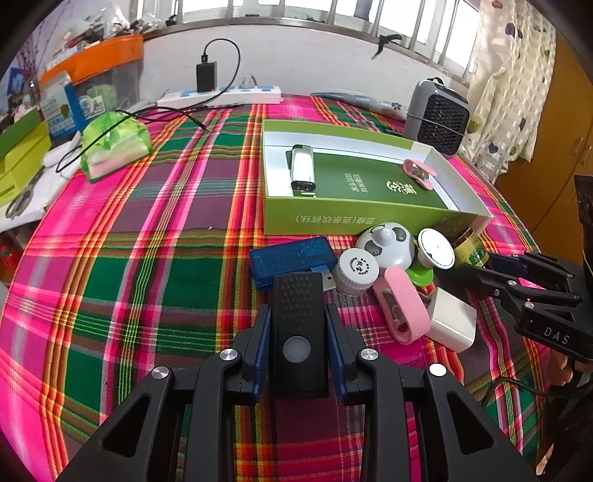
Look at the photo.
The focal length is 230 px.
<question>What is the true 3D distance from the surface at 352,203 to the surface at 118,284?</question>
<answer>172 mm</answer>
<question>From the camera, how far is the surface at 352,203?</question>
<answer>146 mm</answer>
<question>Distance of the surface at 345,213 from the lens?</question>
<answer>153 mm</answer>
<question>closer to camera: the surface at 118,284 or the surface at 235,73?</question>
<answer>the surface at 118,284</answer>
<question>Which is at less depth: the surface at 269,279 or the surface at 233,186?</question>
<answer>the surface at 269,279</answer>
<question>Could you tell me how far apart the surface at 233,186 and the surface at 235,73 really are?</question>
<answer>504 mm</answer>
